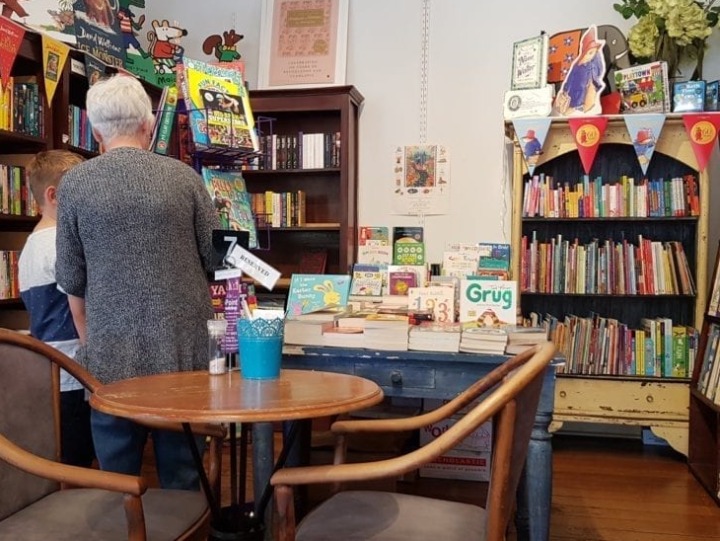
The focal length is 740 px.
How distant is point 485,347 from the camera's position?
7.69 ft

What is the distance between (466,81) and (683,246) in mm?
1569

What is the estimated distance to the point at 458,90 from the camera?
4623 mm

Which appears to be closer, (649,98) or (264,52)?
(649,98)

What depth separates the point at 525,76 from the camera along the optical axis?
13.6ft

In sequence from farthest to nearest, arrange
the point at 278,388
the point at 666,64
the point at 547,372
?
the point at 666,64 → the point at 547,372 → the point at 278,388

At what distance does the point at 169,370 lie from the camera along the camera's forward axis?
6.20ft

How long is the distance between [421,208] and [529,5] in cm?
134

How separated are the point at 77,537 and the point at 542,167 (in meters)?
3.63

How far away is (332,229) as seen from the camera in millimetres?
4608

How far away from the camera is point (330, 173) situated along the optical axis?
4.69m

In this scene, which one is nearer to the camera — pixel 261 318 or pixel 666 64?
pixel 261 318

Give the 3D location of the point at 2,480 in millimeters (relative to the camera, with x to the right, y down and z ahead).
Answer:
(-778, 456, 1558)

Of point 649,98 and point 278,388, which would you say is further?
point 649,98

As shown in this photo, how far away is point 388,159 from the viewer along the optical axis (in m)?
4.71

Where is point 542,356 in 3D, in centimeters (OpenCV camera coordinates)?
(35, 16, 143)

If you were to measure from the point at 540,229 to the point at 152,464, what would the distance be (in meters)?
2.57

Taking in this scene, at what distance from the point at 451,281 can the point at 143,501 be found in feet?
4.69

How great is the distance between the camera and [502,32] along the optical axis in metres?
4.57

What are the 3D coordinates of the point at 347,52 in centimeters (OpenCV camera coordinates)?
(-8, -137, 475)

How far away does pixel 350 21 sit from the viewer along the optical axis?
4755mm

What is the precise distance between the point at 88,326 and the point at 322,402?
0.80 metres

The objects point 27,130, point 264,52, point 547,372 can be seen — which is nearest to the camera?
point 547,372
